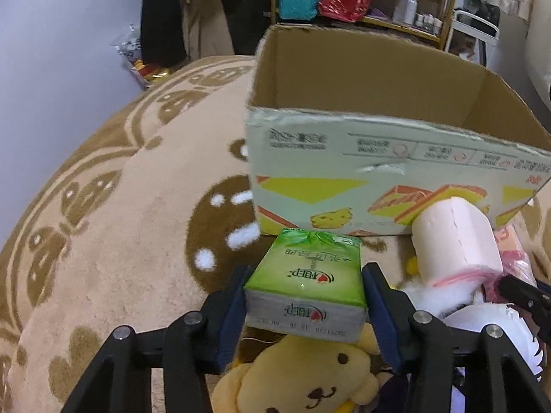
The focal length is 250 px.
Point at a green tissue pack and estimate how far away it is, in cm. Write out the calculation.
Pixel: (307, 281)
Edges: (251, 274), (364, 292)
Span in pixels = sqrt((364 - 251)**2 + (292 - 274)**2) = 114 px
Real span ~ 4.9 cm
Depth = focal length * real span / span in pixels = 250 * 4.9 / 114 = 10.7 cm
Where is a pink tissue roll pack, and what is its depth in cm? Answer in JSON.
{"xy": [455, 242], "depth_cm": 13.5}
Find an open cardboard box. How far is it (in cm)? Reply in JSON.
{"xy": [393, 165], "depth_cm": 12.6}
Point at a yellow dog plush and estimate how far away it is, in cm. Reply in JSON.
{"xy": [299, 388], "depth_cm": 10.4}
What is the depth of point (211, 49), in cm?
87.5
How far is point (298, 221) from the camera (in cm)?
17.3
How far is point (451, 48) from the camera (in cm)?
81.0
